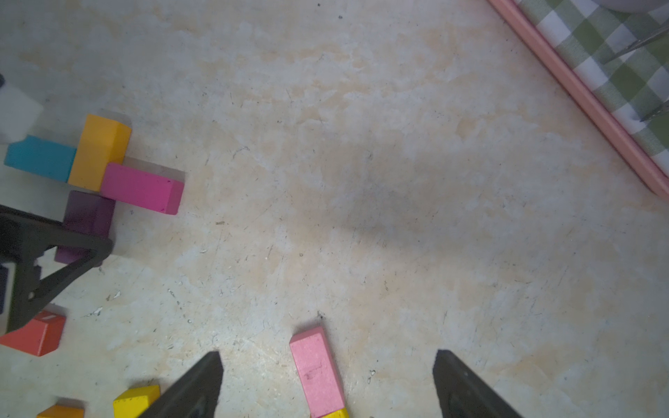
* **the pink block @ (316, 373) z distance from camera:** 7.4 inches.
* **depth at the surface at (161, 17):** 8.5 inches.
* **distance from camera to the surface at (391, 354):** 7.9 inches.
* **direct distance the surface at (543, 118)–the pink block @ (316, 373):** 11.1 inches.
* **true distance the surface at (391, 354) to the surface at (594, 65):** 11.0 inches.
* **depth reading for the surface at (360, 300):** 8.0 inches.
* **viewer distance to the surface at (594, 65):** 7.6 inches.
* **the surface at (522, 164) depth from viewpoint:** 8.1 inches.
